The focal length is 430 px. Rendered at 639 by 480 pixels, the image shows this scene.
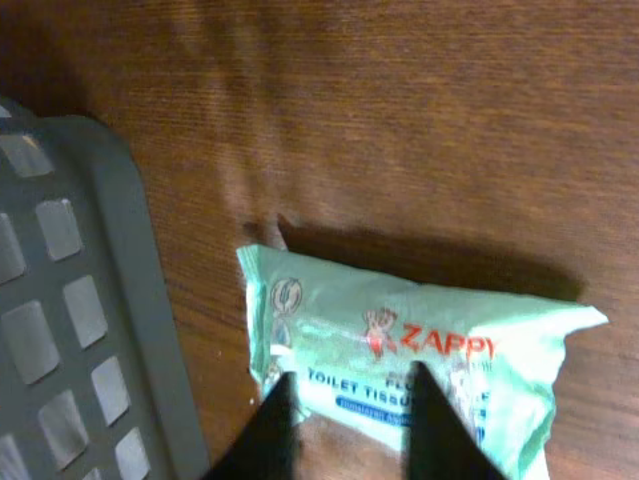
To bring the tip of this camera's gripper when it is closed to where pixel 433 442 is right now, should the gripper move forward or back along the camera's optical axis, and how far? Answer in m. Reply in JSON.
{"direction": "back", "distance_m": 0.029}

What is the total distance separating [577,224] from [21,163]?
0.196 m

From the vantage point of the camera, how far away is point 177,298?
0.232 m

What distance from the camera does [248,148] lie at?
0.184 meters

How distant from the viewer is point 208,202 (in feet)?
0.667

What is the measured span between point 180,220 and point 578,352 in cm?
18.0

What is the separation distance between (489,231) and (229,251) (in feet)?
0.384

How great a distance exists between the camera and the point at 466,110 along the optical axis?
141 mm

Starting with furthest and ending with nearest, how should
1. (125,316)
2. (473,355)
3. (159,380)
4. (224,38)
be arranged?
(159,380), (125,316), (224,38), (473,355)

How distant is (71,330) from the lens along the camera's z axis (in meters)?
0.171

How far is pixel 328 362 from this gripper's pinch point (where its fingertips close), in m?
0.052

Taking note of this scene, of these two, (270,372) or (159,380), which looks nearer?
(270,372)

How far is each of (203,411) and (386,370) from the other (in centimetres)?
15.7

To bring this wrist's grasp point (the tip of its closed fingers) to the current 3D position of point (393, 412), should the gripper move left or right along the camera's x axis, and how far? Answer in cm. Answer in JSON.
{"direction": "right", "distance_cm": 1.9}

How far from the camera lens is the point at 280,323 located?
159mm

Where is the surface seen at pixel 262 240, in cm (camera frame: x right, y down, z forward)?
(-2.5, 0.0, 19.5)

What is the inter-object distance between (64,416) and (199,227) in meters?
0.093

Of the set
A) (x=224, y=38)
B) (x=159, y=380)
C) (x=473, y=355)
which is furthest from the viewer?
(x=159, y=380)

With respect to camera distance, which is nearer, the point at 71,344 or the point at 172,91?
the point at 71,344

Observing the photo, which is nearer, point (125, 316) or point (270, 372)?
point (270, 372)

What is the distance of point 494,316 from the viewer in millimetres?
126

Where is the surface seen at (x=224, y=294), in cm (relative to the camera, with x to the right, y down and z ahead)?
(-4.7, 2.7, 21.7)

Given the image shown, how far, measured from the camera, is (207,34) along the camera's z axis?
17.7 cm

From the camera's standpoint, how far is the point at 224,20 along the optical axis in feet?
0.563

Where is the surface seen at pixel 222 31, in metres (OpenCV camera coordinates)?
(-0.038, -0.083, 0.173)

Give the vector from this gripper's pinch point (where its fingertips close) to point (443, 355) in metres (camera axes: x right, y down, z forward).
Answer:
(0.033, 0.000, 0.032)

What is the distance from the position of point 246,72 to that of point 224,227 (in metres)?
0.069
